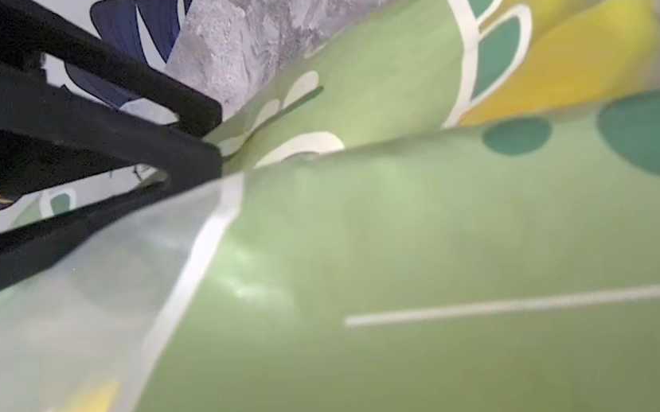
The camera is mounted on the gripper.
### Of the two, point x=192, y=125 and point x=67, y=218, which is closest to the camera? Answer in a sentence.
In the comparison between point x=192, y=125 and point x=67, y=218, the closer to the camera is point x=67, y=218.

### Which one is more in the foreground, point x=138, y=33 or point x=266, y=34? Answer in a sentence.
Between point x=138, y=33 and point x=266, y=34, the one closer to the camera is point x=266, y=34.

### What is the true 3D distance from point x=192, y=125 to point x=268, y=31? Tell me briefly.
distance from point x=192, y=125 to point x=268, y=31 is roughly 9 inches

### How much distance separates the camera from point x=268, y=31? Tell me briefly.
Point x=268, y=31 lies at roughly 17 inches from the camera.

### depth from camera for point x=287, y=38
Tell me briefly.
The scene depth at point x=287, y=38 is 16 inches.

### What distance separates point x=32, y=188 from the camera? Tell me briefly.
The distance between the lens and point x=32, y=188 is 8 inches.

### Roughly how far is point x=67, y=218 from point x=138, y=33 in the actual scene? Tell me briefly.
Going straight from point x=67, y=218 to point x=138, y=33 covers 20 inches.

